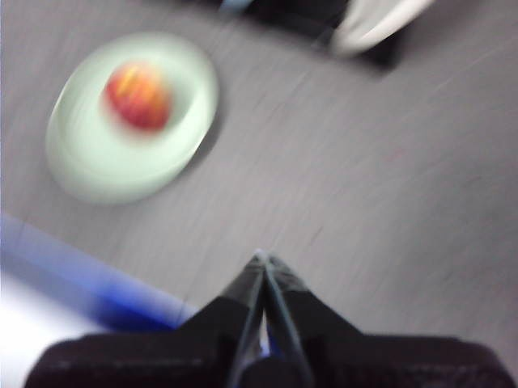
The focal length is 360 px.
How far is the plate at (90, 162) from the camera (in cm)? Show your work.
Real size ≈ 26.3 cm
Opposite edges: (82, 199), (179, 37)
Size in pixels = √((179 − 82)² + (199 − 37)²) = 189 px
Distance from the camera = focal length × real size / size in pixels = 360 × 26.3 / 189 = 50.1 cm
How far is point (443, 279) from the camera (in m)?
0.39
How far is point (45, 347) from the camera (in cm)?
38.3
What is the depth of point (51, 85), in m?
0.51
